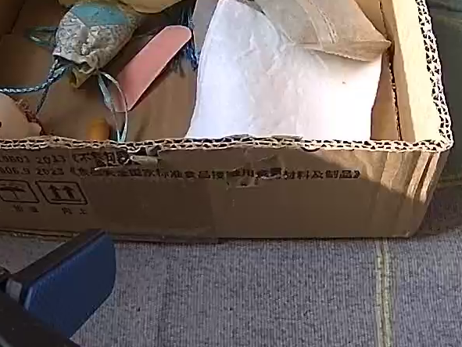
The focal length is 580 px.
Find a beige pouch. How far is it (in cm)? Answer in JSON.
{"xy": [324, 25], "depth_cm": 31.1}
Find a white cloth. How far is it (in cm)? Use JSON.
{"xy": [285, 76], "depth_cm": 30.2}
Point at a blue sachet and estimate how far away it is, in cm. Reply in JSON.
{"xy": [94, 33], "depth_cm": 30.2}
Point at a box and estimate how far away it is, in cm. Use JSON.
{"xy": [168, 186], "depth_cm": 23.1}
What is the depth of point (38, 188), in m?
0.231
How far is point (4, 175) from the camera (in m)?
0.223
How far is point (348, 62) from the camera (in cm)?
31.4
